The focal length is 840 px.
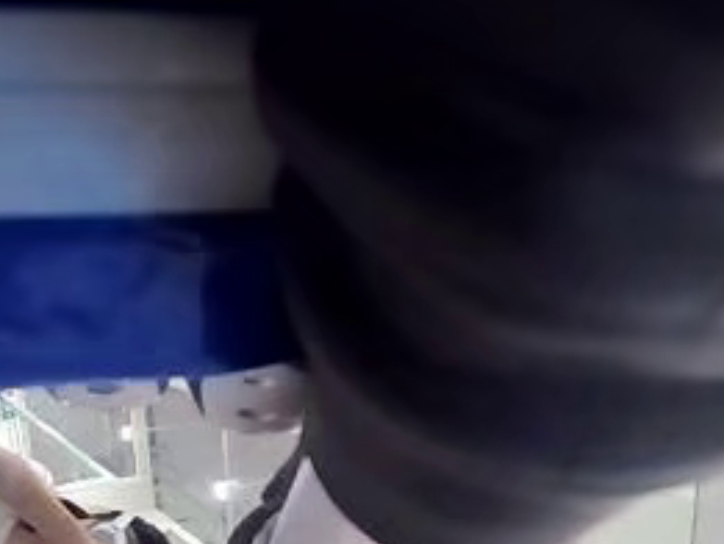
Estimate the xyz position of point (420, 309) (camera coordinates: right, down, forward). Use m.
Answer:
(0.005, 0.003, 0.074)

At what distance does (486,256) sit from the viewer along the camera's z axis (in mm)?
67

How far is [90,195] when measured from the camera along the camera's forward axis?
78mm

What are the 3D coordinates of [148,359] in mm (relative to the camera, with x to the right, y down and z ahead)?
(-22, 9, 85)

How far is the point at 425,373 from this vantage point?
0.080 meters

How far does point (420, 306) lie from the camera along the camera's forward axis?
74 millimetres

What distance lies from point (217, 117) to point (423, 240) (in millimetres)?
24

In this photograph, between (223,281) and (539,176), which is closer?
(539,176)

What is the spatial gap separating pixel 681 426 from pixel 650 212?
2.5 centimetres

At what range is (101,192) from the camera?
7.9 cm

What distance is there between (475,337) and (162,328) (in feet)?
0.102

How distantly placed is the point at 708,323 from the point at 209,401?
0.200ft

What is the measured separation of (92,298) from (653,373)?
5.1 centimetres

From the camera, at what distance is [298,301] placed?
83 millimetres

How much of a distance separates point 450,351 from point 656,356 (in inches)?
0.64

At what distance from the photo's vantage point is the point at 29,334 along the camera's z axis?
0.262 ft

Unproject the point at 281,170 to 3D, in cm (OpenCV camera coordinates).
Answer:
(-0.8, -0.9, 8.2)

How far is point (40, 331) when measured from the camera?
0.080 metres

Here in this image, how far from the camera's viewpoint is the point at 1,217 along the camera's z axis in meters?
0.076
